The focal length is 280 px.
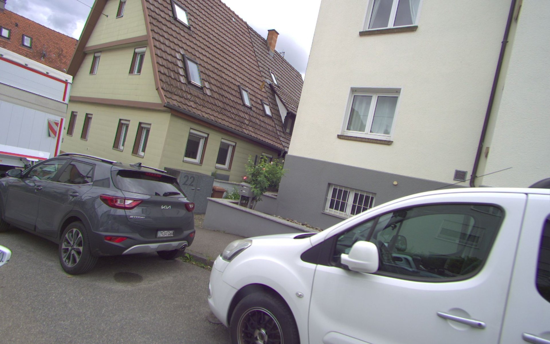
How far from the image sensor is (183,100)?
9.69 m

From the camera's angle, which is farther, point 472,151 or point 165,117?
point 165,117

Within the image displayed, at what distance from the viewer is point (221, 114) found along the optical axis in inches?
437

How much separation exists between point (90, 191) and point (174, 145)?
5759mm

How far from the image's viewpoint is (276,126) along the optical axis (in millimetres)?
14942

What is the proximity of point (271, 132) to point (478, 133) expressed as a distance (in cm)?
899

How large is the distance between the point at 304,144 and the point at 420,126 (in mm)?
3179

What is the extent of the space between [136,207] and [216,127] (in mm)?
7059

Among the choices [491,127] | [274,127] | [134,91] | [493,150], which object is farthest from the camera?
[274,127]

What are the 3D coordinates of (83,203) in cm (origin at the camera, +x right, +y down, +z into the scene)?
(-250, 30, 366)

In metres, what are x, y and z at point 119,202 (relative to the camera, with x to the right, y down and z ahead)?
(-2.03, 0.29, 3.65)

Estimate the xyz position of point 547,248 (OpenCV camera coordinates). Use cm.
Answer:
(148, 36, 154)

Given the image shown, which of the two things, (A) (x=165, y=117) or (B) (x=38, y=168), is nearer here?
(B) (x=38, y=168)

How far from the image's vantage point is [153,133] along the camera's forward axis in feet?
31.6

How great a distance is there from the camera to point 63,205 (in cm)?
383

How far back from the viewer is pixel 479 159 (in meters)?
6.05

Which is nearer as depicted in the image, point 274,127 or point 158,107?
point 158,107

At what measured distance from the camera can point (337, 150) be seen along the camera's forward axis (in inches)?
316

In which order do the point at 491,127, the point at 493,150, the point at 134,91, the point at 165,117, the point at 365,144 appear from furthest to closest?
the point at 134,91 > the point at 165,117 > the point at 365,144 > the point at 491,127 > the point at 493,150

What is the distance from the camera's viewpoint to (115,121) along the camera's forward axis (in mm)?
11338

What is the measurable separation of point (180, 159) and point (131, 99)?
3.15m

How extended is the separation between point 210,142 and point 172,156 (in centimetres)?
167

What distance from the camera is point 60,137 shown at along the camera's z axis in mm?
7688
